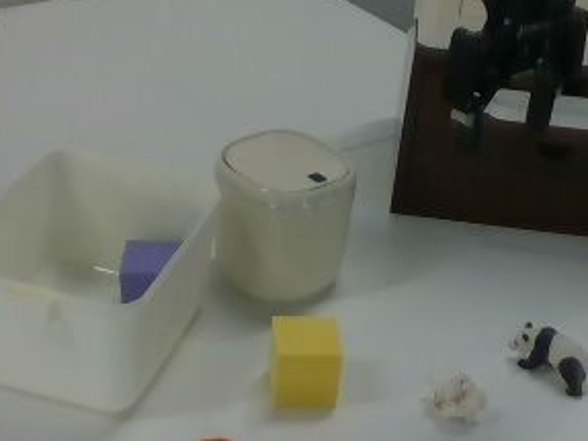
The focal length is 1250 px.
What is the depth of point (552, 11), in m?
0.968
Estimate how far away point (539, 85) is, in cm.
107.3
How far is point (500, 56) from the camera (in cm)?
99.5
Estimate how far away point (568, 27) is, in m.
1.044
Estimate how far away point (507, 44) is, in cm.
99.0
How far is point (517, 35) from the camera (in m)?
0.994
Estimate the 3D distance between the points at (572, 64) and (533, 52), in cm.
6.1
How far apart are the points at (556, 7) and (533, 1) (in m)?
0.020
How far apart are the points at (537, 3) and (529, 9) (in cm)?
0.8
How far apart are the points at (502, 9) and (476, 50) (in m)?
0.041
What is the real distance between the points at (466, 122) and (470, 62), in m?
0.058
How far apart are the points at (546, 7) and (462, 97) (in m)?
0.094
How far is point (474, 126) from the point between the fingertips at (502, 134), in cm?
5.4
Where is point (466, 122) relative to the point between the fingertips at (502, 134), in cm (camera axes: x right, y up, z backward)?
-3.8, 0.5, 4.9
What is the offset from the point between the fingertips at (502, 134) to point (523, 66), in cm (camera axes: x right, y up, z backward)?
1.0, 5.0, 4.4
